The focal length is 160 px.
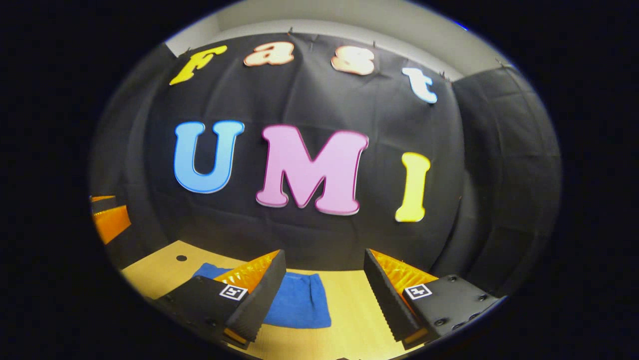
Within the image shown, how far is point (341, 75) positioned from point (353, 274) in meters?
0.948

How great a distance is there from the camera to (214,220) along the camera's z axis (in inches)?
19.50

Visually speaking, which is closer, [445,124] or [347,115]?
[347,115]

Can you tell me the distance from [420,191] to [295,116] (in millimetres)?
588

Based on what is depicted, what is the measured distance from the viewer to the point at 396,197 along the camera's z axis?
555mm

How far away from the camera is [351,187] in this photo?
0.530 m

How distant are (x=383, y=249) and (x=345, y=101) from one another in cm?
69.1

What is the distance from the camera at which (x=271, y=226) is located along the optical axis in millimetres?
521

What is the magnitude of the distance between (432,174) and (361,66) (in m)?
0.659

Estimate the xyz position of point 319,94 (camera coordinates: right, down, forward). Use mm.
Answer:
(-5, -379, 511)

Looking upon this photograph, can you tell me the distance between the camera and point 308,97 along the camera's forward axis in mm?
506

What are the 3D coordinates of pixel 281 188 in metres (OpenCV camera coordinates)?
(-0.129, 0.017, 0.512)

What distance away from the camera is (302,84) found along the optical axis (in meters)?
0.501

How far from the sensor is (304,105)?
506mm

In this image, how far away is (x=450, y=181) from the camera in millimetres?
594

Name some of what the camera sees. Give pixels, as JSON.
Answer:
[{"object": "light wooden table", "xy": [349, 309]}]

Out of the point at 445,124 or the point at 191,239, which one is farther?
the point at 445,124
